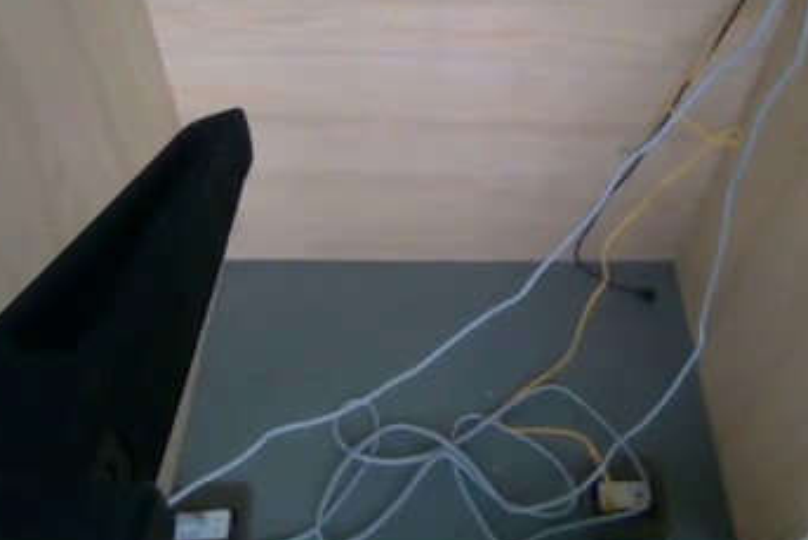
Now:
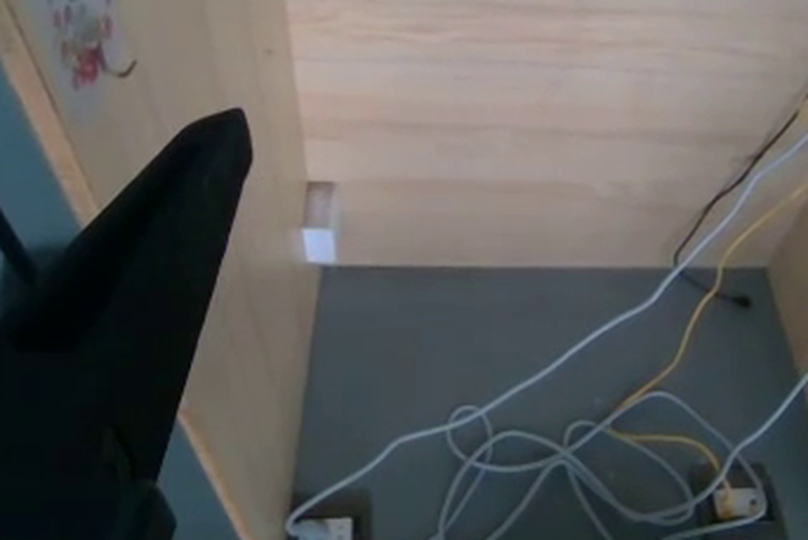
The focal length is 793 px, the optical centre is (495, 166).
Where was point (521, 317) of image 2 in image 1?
[420, 310]
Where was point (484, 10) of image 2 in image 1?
[340, 0]
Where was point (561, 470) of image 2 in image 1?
[445, 463]
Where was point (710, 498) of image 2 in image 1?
[593, 491]
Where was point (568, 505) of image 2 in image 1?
[450, 498]
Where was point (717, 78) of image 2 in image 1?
[588, 69]
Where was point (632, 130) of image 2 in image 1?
[512, 122]
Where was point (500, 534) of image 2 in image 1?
[377, 526]
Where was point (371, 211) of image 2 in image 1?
[263, 203]
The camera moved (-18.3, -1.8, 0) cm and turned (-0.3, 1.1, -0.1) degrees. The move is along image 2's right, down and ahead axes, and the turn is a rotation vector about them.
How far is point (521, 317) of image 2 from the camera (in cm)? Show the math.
In image 1: (420, 310)
Lens distortion: small
With the camera's turn undone = (420, 310) rotated by (0.3, -1.1, 0.1) degrees = (404, 306)
Disparity in x = 404 - 521 = -117 px
Pixels from centre = 404 - 495 = -91 px
Depth = (focal length * move right - pixels from centre * move ahead) / disparity = (793 * (-18.3) - (-91) * 0) / (-117) = (-14511.9 - 0) / (-117) = -14511.9 / (-117) = 124.0 cm
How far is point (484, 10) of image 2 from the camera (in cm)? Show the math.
In image 1: (340, 0)
Lens distortion: small
With the camera's turn undone = (340, 0) rotated by (0.3, -1.1, 0.1) degrees = (324, -5)
Disparity in x = 324 - 484 = -160 px
Pixels from centre = 324 - 495 = -171 px
Depth = (focal length * move right - pixels from centre * move ahead) / disparity = (793 * (-18.3) - (-171) * 0) / (-160) = (-14511.9 - 0) / (-160) = -14511.9 / (-160) = 90.7 cm
